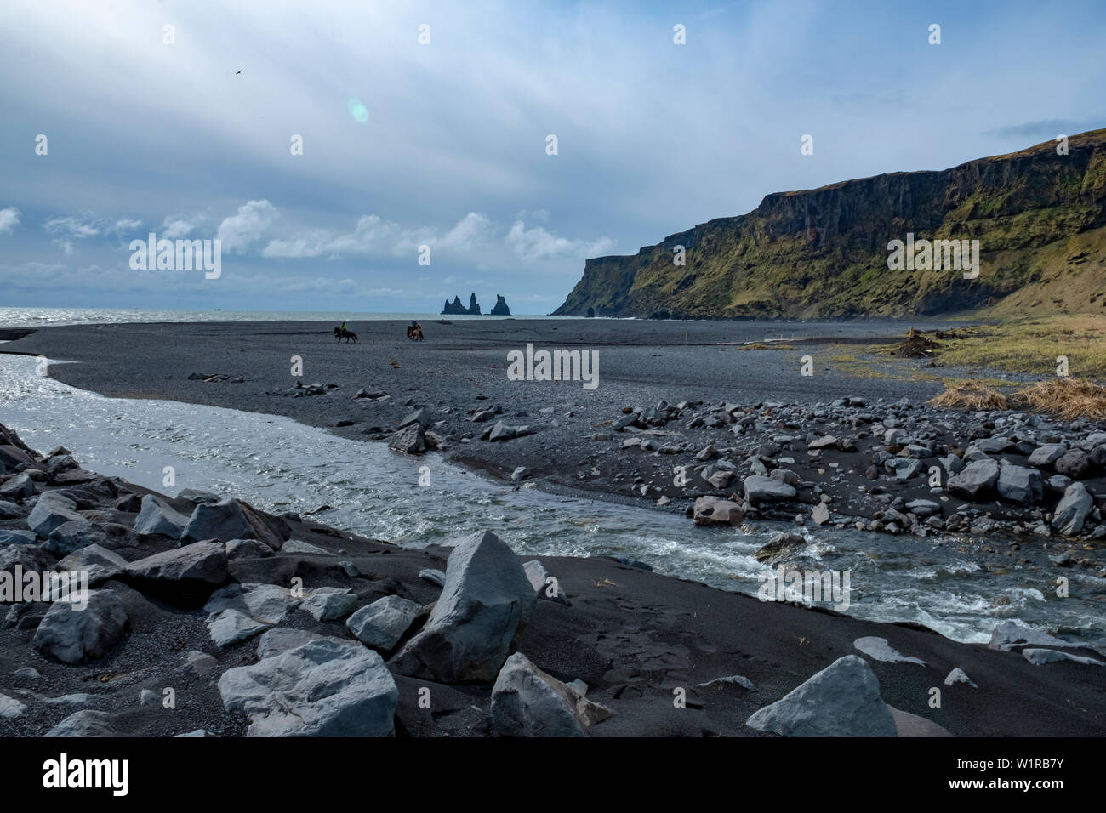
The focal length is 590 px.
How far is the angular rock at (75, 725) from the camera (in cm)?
280.9
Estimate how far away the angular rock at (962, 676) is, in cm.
432.4
